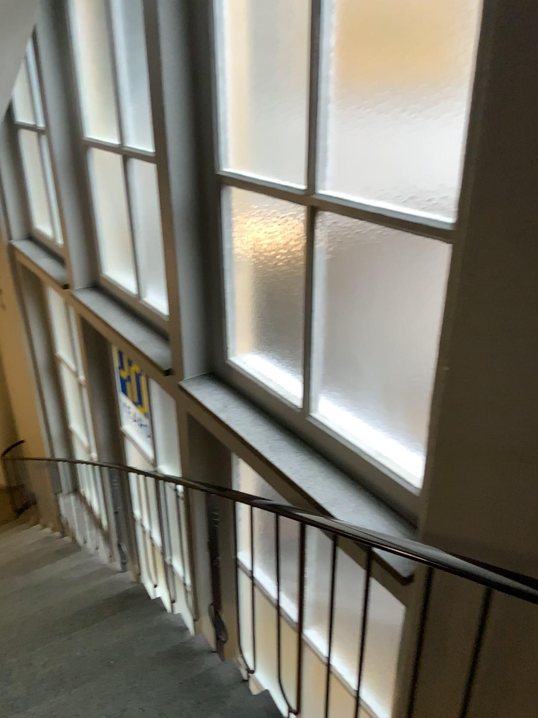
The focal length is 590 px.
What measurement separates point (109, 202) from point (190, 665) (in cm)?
286

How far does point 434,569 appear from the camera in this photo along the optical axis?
1.60m

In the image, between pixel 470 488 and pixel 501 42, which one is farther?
pixel 470 488

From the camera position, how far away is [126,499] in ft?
13.5

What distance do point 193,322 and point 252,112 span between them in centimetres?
99

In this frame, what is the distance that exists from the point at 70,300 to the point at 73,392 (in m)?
0.88

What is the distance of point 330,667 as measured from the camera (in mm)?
1743

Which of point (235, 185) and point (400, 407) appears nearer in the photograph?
point (400, 407)

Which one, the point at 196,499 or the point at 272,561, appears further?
the point at 196,499

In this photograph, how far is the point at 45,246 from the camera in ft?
15.1

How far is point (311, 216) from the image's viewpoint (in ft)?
6.90

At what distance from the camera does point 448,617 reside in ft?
5.38

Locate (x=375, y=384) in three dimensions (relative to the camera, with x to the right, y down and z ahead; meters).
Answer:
(0.37, 0.11, 2.04)

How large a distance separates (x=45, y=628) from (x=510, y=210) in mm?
3481

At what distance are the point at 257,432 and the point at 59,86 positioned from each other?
2594mm

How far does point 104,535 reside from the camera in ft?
15.1

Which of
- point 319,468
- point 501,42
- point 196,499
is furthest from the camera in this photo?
point 196,499

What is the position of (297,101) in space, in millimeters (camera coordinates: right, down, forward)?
(113, -970, 2307)

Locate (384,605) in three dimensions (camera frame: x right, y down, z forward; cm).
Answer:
(43, 93, 218)

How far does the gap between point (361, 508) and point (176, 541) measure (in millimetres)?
1628

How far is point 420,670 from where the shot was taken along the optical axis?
5.82 ft

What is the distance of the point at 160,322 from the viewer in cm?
358

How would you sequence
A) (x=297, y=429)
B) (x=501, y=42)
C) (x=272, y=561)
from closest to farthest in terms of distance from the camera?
1. (x=501, y=42)
2. (x=297, y=429)
3. (x=272, y=561)
